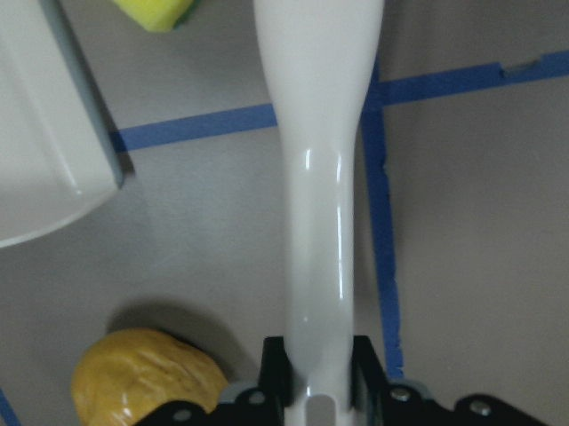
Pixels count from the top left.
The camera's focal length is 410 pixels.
farther from viewpoint the spot at pixel (244, 318) vs the spot at pixel (137, 37) - The spot at pixel (244, 318)
the spot at pixel (32, 349) / the spot at pixel (93, 149) distance - 5.2 inches
the spot at pixel (137, 37) distance from the spot at pixel (445, 237) - 6.4 inches
depth of the spot at pixel (7, 363) - 9.3 inches
the spot at pixel (32, 349) z-depth - 9.1 inches
